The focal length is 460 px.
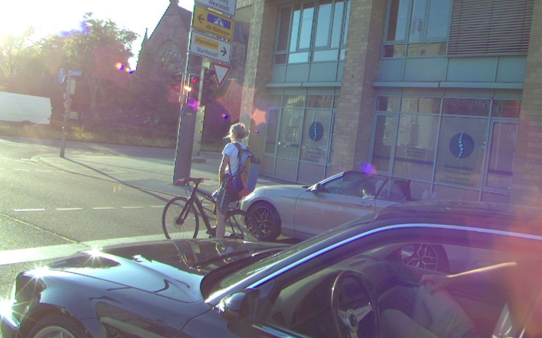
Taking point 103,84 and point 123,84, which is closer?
point 103,84

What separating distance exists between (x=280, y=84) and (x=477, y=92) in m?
7.73

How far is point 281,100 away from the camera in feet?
62.4

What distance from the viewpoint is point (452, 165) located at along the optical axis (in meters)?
12.8

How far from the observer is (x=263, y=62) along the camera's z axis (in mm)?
18400

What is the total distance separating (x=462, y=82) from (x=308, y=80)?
608 centimetres

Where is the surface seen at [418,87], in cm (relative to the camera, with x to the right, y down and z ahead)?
(437, -233, 1324)

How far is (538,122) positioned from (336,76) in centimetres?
694

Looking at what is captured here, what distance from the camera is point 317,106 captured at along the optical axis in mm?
19671

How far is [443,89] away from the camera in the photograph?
1297 cm

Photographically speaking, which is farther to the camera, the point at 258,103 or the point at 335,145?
the point at 258,103

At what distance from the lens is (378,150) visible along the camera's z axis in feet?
47.9

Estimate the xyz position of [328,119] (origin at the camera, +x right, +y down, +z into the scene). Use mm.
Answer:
(2073, -1690, 16208)

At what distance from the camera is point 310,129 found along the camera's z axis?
16.7 metres

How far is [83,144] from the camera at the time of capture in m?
29.4

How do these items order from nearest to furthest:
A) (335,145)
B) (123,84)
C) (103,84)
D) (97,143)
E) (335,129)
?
(335,145), (335,129), (97,143), (103,84), (123,84)

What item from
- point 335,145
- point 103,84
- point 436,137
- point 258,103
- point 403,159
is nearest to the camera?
point 436,137

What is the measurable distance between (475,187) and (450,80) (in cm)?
303

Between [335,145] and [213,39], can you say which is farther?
[335,145]

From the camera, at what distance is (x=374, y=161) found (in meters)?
14.7

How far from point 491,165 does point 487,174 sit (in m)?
0.27

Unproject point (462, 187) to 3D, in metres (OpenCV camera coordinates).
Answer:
(5.36, 0.50, 12.59)

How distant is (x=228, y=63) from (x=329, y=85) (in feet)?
12.3
